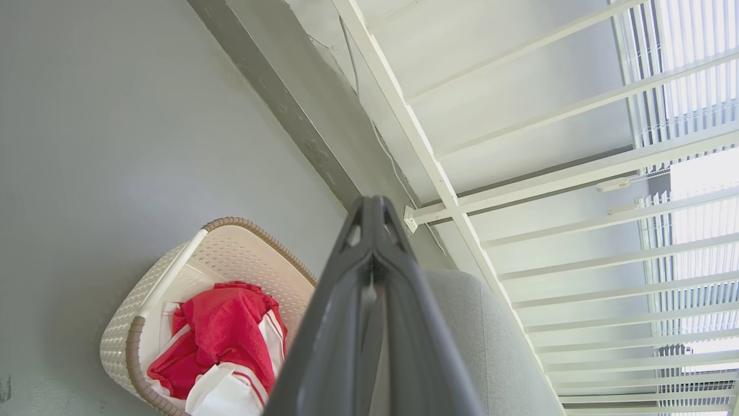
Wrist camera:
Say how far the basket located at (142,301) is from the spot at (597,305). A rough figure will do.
141 cm
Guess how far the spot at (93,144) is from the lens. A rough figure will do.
40 cm
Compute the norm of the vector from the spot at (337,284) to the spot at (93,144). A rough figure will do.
50 cm
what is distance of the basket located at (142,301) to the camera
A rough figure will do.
31 cm
